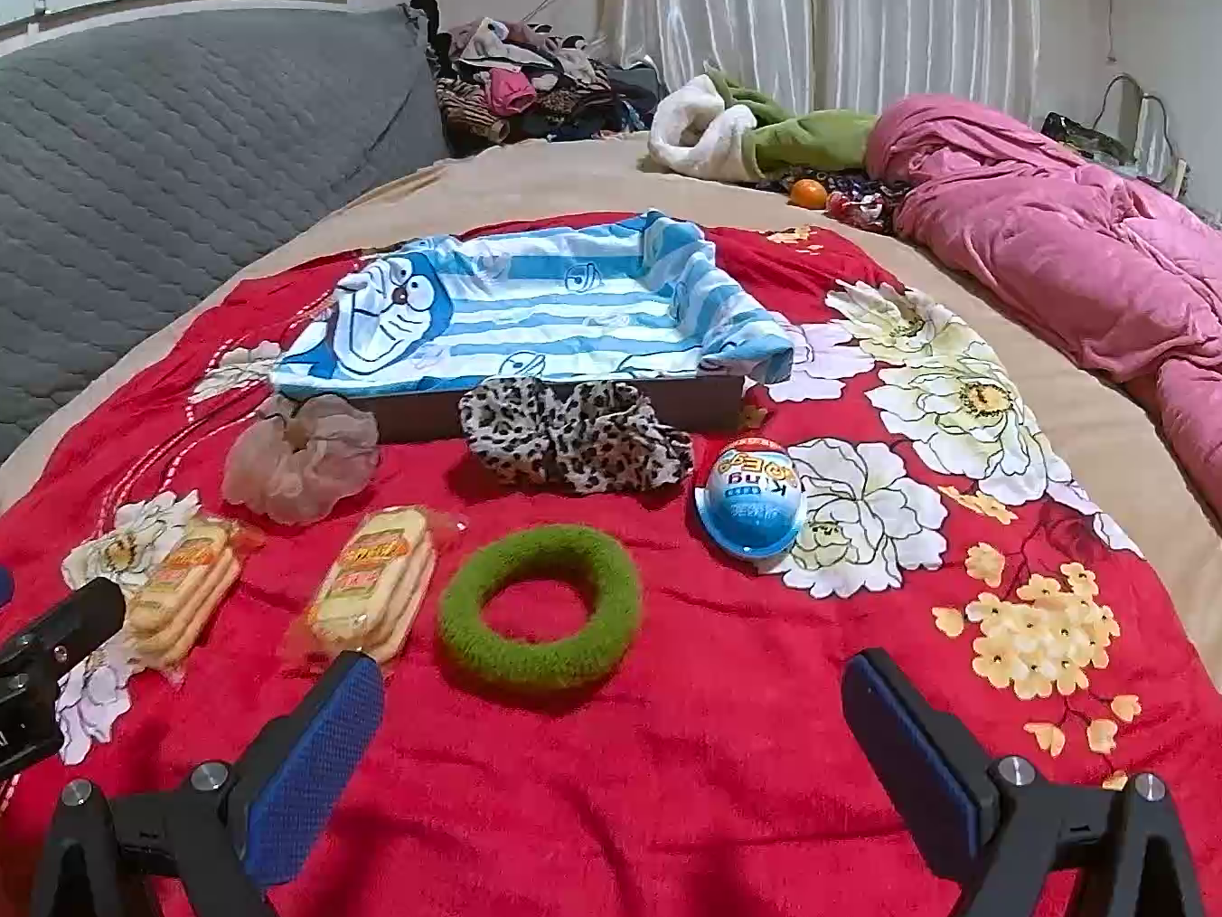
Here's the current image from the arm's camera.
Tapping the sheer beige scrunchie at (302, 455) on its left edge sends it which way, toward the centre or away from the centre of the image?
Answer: toward the centre
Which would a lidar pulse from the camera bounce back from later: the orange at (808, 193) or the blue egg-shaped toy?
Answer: the orange
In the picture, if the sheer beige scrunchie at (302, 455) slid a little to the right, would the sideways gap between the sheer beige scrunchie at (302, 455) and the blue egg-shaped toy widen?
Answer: no
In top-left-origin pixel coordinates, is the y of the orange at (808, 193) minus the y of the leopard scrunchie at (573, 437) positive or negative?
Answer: negative
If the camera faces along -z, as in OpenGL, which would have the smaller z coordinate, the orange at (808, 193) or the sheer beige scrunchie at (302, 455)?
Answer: the orange
